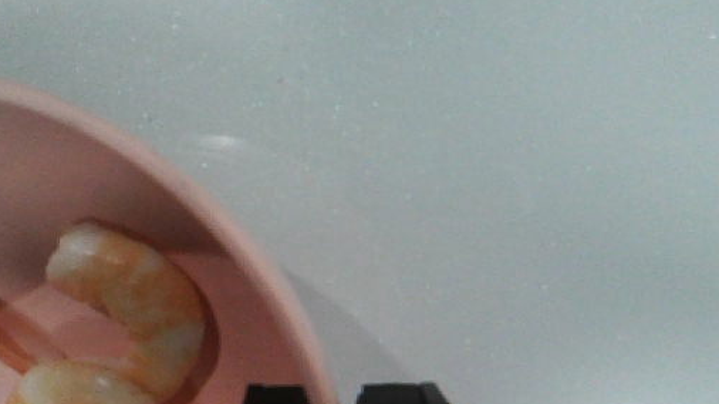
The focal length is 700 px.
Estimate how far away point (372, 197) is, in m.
0.15
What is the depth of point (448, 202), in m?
0.15
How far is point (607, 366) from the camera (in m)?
0.15
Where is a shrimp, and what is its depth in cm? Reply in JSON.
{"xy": [111, 272], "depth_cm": 14.2}
